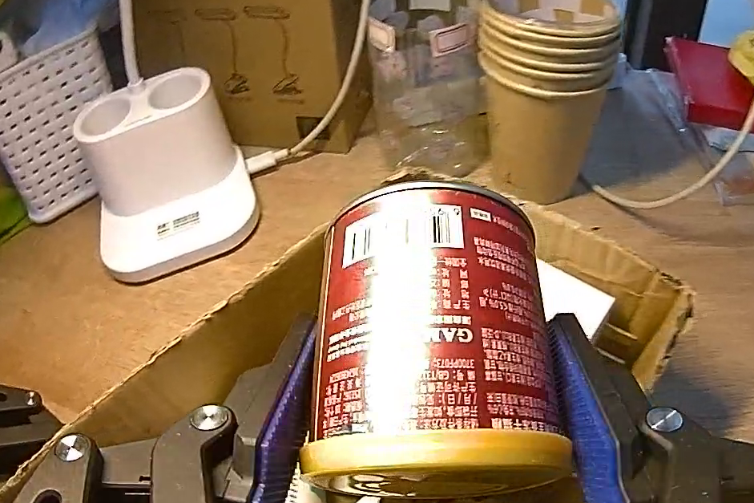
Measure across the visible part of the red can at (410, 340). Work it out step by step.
Physical size ≈ 4.6 cm
Endpoints: (319, 340), (547, 340)
Size in the image = 547 - 319 = 228 px
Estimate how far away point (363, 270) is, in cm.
9.8
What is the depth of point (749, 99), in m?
0.30
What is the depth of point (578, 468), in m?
0.08
